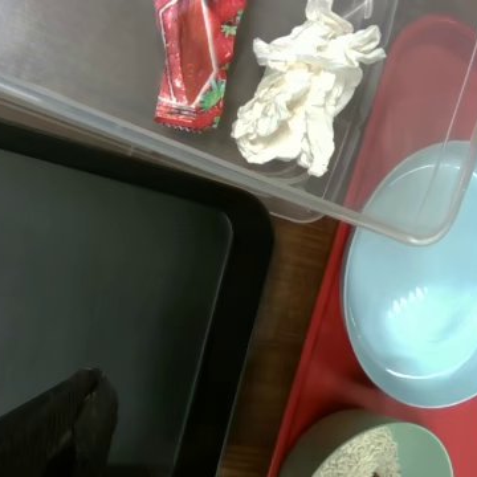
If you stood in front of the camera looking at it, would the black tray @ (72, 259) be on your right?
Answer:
yes
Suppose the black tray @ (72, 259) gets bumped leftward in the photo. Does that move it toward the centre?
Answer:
no
